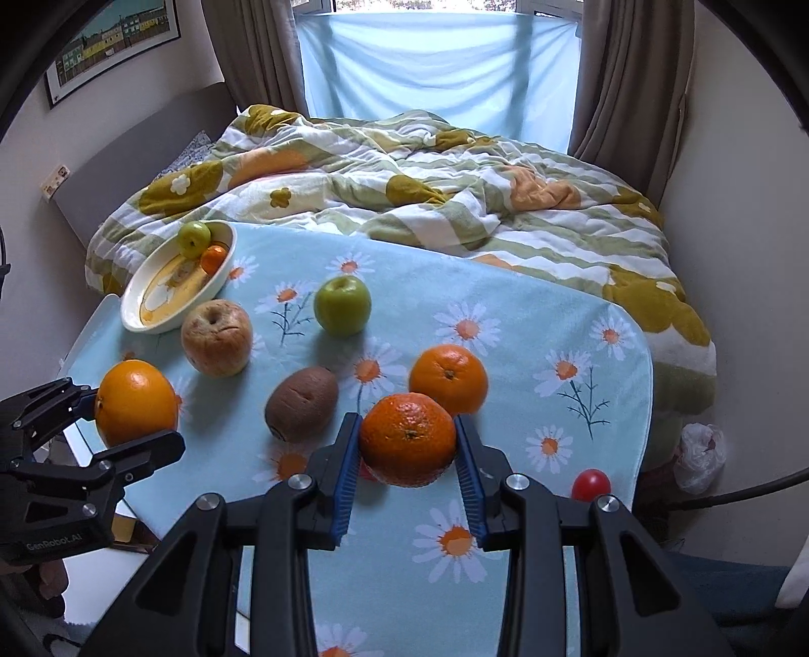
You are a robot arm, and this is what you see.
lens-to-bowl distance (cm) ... 34.4
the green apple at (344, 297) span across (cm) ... 5.0
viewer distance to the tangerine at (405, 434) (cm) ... 10.0
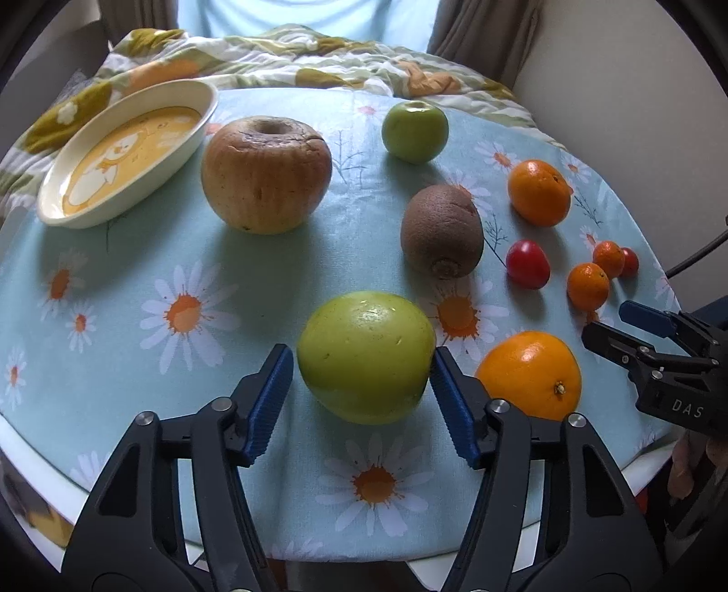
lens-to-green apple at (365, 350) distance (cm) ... 9.2
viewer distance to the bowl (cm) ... 18.0
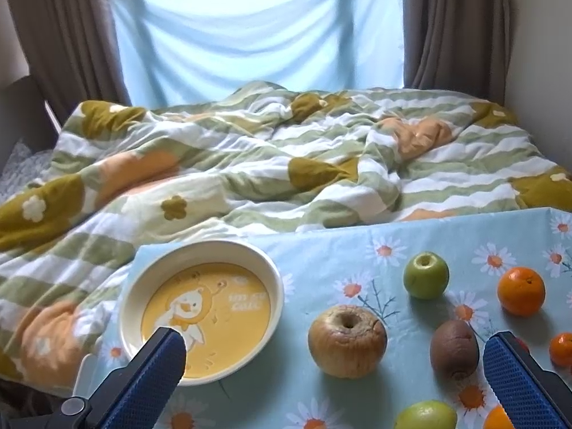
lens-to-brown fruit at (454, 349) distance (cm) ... 30.7
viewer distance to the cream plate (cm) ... 40.6
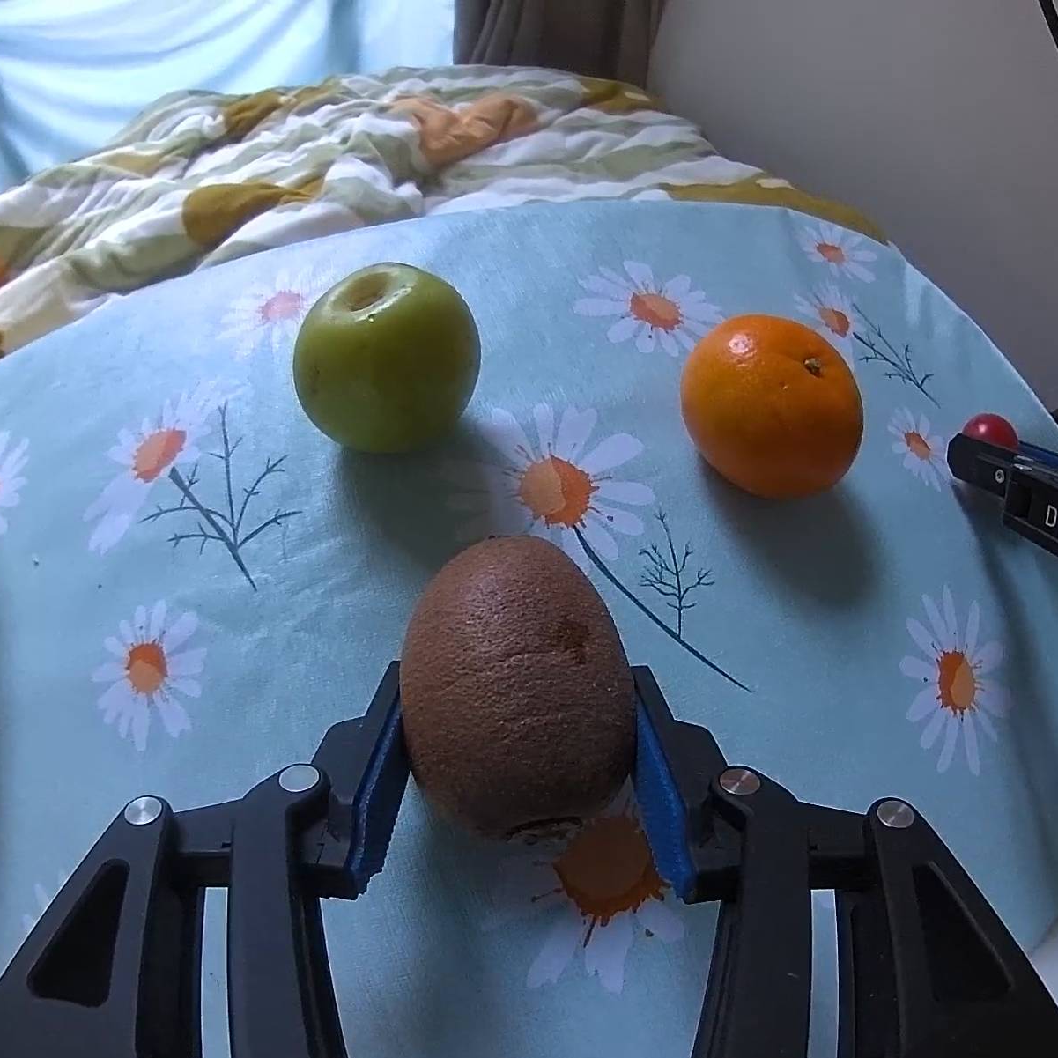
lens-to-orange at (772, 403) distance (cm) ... 12.9
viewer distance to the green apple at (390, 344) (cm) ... 12.1
